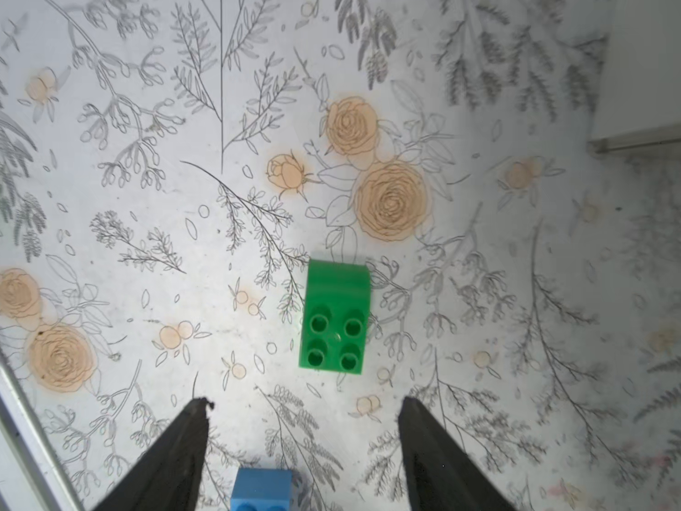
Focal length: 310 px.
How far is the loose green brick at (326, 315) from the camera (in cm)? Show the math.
Real size ≈ 3.1 cm
Opposite edges: (302, 313), (368, 320)
Size in the image = √((368 - 302)² + (320 - 313)²) = 66 px
Distance = focal length · real size / size in the image = 310 · 3.1 / 66 = 14.6 cm
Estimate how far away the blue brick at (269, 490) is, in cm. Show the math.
Real size ≈ 3.3 cm
Opposite edges: (232, 490), (292, 490)
Size in the image = 292 - 232 = 60 px
Distance = focal length · real size / size in the image = 310 · 3.3 / 60 = 17.1 cm
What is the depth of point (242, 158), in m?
0.160
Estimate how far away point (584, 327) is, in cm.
16.6
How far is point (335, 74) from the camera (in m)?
0.153
